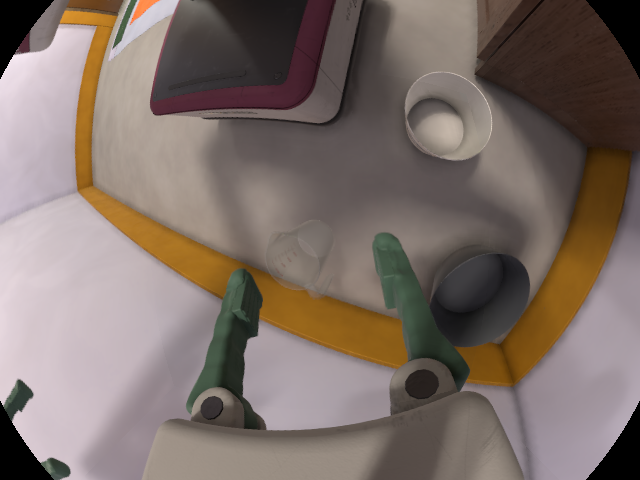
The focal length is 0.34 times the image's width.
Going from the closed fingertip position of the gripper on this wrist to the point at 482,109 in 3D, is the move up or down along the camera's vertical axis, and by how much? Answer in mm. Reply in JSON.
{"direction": "up", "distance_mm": 237}

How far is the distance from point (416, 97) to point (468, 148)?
137mm

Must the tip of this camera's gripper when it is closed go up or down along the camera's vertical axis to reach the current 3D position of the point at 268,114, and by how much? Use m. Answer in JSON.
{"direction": "up", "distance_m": 0.234}

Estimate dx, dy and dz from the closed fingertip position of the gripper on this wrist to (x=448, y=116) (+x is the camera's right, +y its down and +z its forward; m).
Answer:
(0.272, -0.278, 0.208)

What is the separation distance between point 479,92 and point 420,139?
6.80 inches

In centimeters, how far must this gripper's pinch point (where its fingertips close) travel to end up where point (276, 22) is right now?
31.4

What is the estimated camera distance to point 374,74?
0.360m

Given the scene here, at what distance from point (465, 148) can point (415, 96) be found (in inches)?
5.28

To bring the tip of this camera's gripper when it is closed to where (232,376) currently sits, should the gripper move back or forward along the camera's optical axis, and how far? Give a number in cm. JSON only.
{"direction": "back", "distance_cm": 6.4}

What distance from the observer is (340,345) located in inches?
17.25

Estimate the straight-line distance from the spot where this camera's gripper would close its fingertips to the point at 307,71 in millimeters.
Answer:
231

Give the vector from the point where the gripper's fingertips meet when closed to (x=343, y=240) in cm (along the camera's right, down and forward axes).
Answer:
(6.1, -1.9, 38.7)

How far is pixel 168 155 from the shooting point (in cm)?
62.1

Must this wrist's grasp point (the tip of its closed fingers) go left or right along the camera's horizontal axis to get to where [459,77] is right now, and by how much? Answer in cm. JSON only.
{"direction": "right", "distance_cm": 22.3}

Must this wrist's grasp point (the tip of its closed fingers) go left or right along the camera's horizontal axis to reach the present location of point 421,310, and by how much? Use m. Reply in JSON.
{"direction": "right", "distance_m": 0.041}

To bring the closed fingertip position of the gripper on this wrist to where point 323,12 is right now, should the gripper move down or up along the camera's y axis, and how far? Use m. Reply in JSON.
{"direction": "up", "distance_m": 0.305}

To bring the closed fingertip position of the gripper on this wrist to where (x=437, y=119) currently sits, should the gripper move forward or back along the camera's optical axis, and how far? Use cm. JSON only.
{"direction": "forward", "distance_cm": 21.9}

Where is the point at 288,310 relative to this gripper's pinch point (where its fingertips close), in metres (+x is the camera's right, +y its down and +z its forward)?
(-0.074, 0.154, 0.377)

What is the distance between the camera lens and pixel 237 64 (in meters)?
0.214

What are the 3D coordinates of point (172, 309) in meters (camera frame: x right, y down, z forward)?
(-0.363, 0.171, 0.426)
